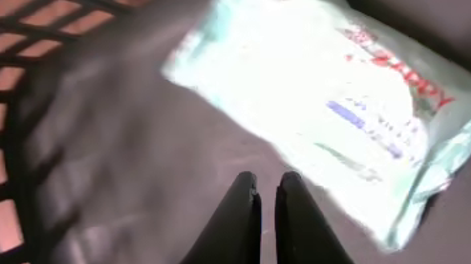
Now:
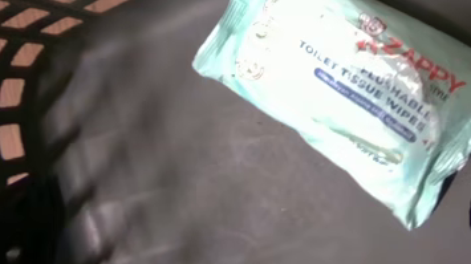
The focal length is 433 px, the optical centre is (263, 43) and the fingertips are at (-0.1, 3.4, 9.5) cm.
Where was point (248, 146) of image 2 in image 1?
[233, 167]
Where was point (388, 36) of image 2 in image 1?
[377, 48]
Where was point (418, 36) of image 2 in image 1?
[407, 49]
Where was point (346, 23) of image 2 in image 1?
[336, 33]
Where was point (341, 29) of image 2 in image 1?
[329, 40]
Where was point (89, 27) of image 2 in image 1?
[69, 48]
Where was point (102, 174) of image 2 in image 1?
[87, 197]
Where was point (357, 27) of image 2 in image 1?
[347, 37]
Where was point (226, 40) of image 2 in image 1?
[206, 47]
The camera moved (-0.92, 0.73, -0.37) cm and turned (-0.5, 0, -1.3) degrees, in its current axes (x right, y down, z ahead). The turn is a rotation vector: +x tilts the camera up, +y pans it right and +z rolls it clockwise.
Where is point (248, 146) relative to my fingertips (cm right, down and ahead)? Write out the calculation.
Same point in image 1: (233, 167)
Lens distortion: small
Without the rotation = (233, 167) rotated by (0.5, 0, 1.3) degrees = (230, 162)
Disparity in x = 230 − 248 = -18 px
Pixels from centre = 230 − 263 = -33 px
Depth = (focal length × move right − pixels from centre × move ahead) / disparity = (433 × (-0.92) − (-33) × (-0.37)) / (-18) = (-398.36 − 12.21) / (-18) = -410.57 / (-18) = 22.8 cm
Right of the camera = (x − centre x) × depth / focal length = (248 − 263) × 22.8 / 433 = -0.8 cm
Down from the camera = (y − centre y) × depth / focal length = (146 − 43) × 22.8 / 433 = 5.4 cm
From the fingertips = (right, down, depth) − fingertips = (-0.8, 5.4, 22.8) − (-0.1, 3.4, 9.5) = (-0.7, 2.0, 13.3) cm
Between the fingers? no
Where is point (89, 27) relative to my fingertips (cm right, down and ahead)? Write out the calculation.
Same point in image 1: (69, 48)
Lens distortion: small
Without the rotation = (69, 48) rotated by (0.5, 0, 1.3) degrees = (69, 40)
Disparity in x = 69 − 89 = -20 px
Pixels from centre = 69 − 263 = -194 px
Depth = (focal length × move right − pixels from centre × move ahead) / disparity = (433 × (-0.92) − (-194) × (-0.37)) / (-20) = (-398.36 − 71.78) / (-20) = -470.14 / (-20) = 23.5 cm
Right of the camera = (x − centre x) × depth / focal length = (89 − 263) × 23.5 / 433 = -9.4 cm
Down from the camera = (y − centre y) × depth / focal length = (27 − 43) × 23.5 / 433 = -0.9 cm
From the fingertips = (right, down, depth) − fingertips = (-9.4, -0.9, 23.5) − (-0.1, 3.4, 9.5) = (-9.3, -4.3, 14.0) cm
Between the fingers? no
